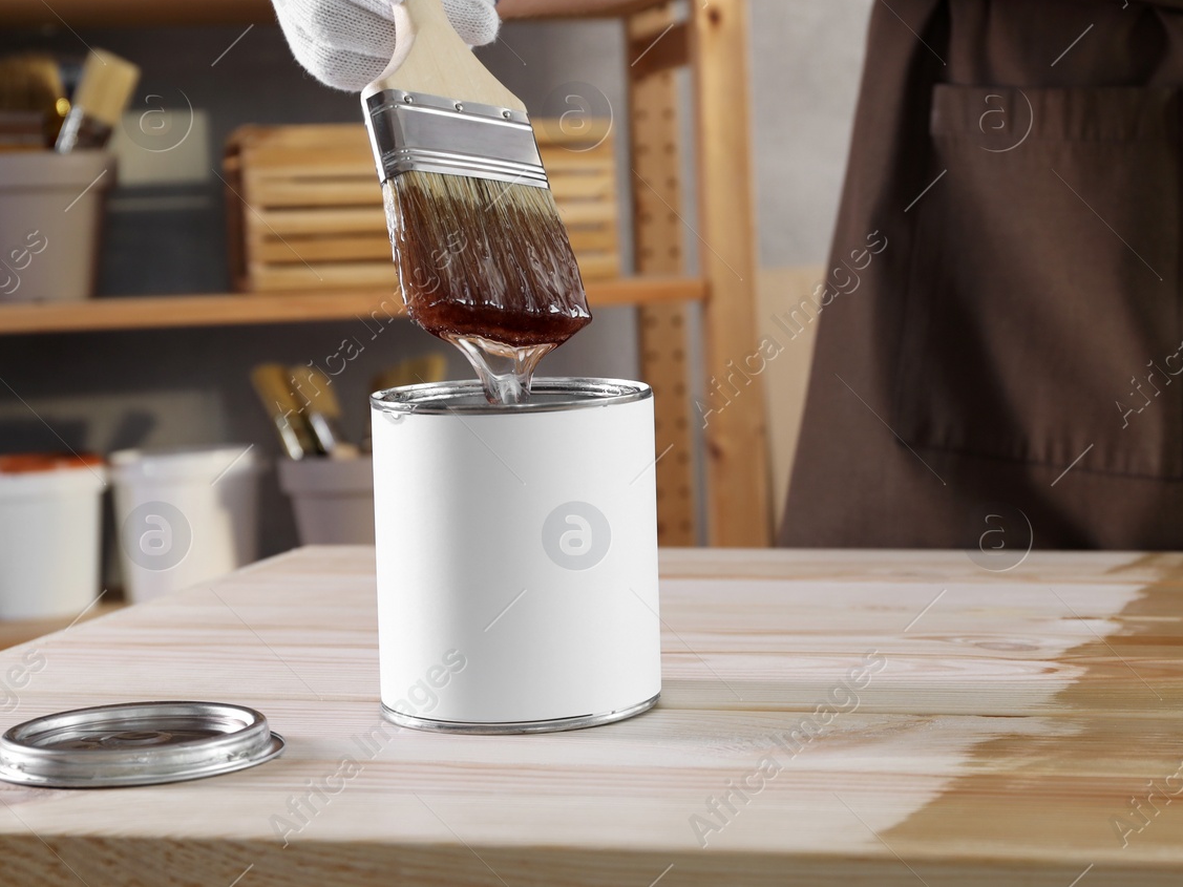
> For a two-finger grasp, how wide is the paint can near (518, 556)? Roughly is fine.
10 cm
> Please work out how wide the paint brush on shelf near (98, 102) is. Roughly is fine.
4 cm
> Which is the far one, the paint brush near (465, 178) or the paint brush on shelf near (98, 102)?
The paint brush on shelf
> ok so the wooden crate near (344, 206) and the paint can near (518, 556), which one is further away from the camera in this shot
The wooden crate
